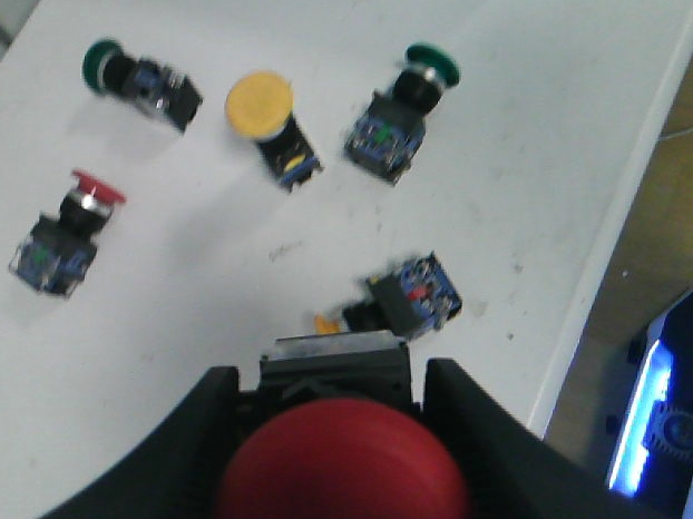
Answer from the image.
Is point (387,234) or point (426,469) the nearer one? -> Point (426,469) is nearer the lens.
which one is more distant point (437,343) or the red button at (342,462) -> The farther one is point (437,343).
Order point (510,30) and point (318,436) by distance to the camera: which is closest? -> Point (318,436) is the nearer one.
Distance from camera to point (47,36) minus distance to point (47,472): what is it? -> 7.0 cm farther.
